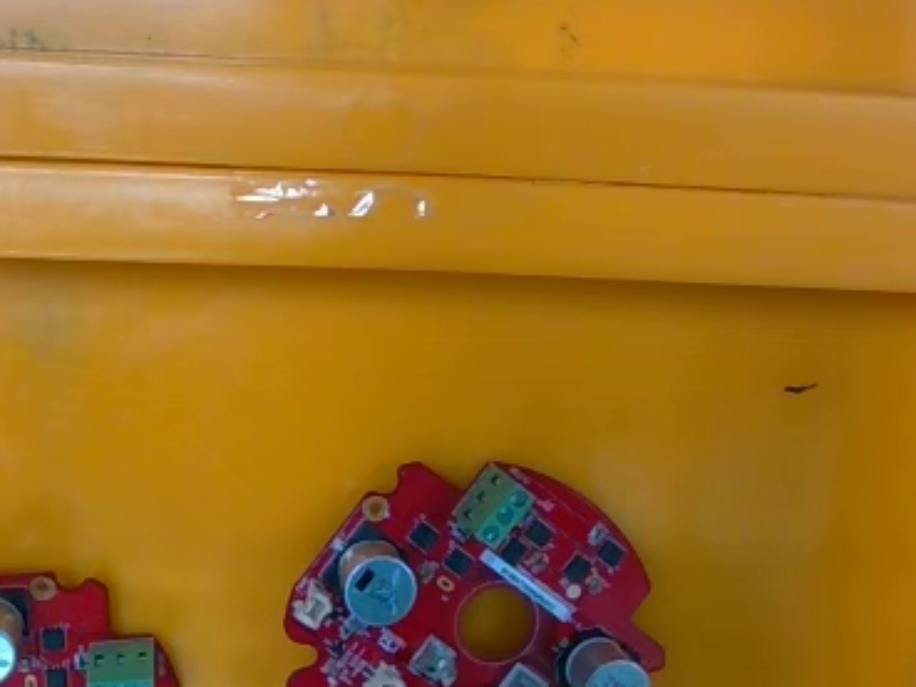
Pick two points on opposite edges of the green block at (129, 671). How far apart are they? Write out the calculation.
Real size: about 1.6 cm
Edges: (88, 675), (155, 669)
Size in pixels = sqrt((155 - 88)^2 + (675 - 669)^2) = 67 px
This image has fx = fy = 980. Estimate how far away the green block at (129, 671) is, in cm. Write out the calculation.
Depth = focal length * real size / size in pixels = 980 * 1.6 / 67 = 23.4 cm
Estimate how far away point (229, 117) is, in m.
0.150
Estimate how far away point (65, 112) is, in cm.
14.9
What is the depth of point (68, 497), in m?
0.232
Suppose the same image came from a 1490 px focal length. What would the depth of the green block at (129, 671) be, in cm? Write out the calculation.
Depth = focal length * real size / size in pixels = 1490 * 1.6 / 67 = 35.6 cm
